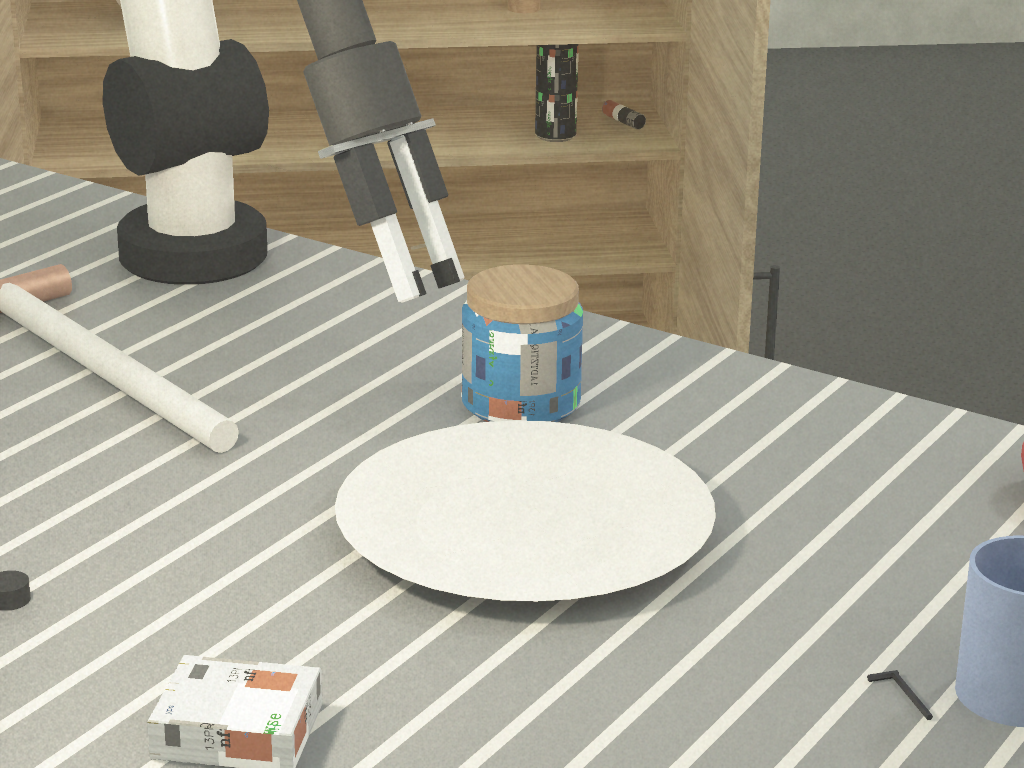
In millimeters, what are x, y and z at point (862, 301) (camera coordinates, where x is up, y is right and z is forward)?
(133, 564, 3546)

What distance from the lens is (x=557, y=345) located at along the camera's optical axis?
5.231 ft

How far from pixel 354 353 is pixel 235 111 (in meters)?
0.247

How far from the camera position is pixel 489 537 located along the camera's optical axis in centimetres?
146.2

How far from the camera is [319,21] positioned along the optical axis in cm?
157.0

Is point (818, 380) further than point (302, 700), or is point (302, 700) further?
point (818, 380)

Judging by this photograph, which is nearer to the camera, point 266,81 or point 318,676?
point 318,676

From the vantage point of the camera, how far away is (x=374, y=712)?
1280 millimetres

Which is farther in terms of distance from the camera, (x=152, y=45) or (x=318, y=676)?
(x=152, y=45)

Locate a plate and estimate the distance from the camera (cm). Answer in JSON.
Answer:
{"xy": [525, 510], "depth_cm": 149.7}

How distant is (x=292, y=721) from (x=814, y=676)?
318 mm

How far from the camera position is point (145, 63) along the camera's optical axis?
1808 millimetres

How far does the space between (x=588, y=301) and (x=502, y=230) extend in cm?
20.1

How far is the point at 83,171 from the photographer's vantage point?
2.683m

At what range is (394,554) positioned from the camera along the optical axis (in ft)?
4.662

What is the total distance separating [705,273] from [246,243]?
892mm

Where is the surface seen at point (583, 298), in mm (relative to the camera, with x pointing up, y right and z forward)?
(119, 100, 3070)

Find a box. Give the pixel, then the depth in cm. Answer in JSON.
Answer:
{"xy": [235, 713], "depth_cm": 123.0}

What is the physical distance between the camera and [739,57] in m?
2.381
